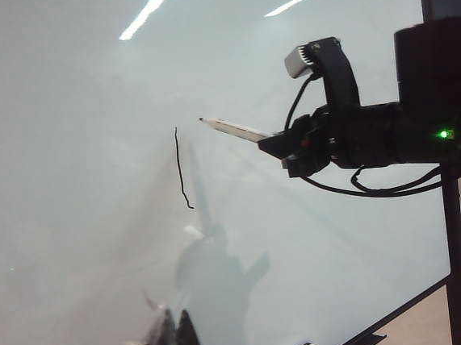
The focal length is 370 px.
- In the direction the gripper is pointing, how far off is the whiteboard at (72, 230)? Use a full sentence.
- To be level with the whiteboard at (72, 230), the gripper must still advance 12.0 inches.
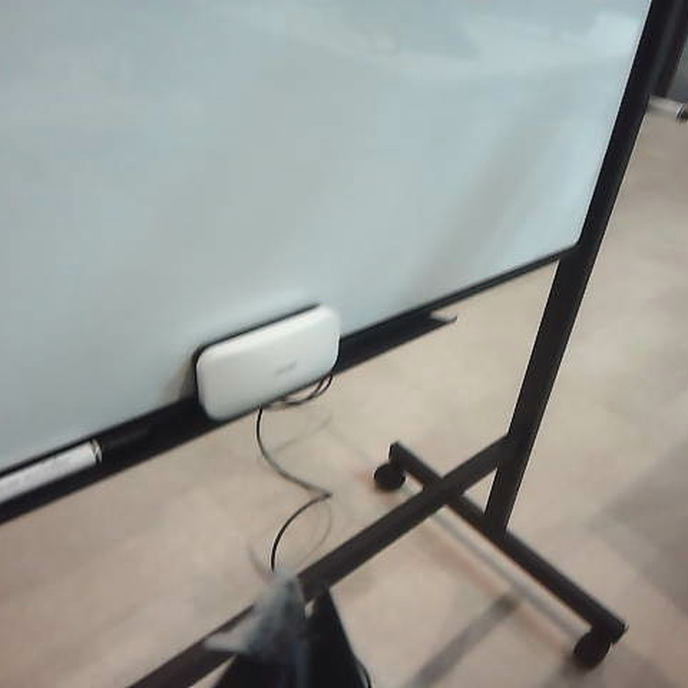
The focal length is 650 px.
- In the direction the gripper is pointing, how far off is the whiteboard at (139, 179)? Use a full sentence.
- To be level with the whiteboard at (139, 179), the gripper must still advance 12.8 inches.
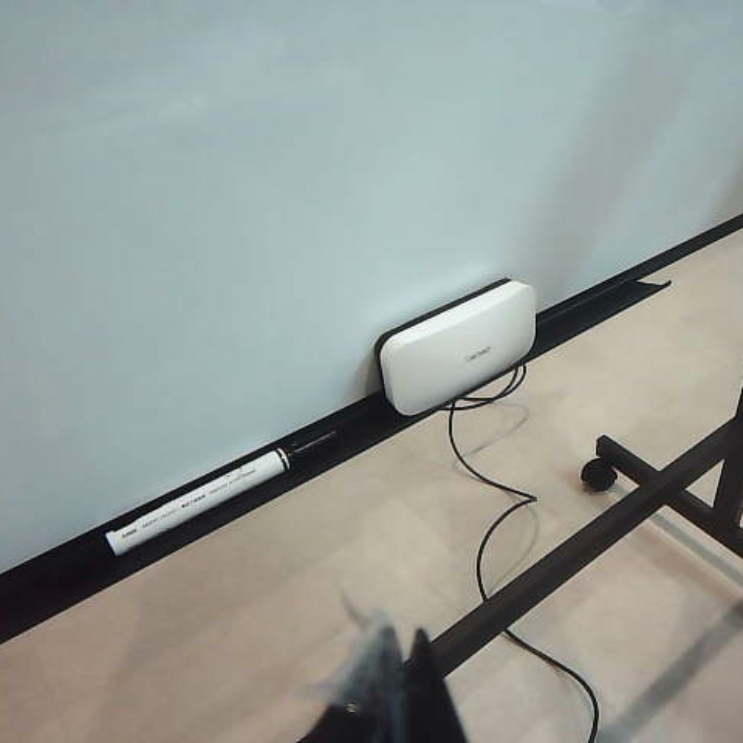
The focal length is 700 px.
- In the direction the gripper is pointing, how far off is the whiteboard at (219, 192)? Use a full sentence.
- To be level with the whiteboard at (219, 192), the gripper must still advance 11.4 inches.
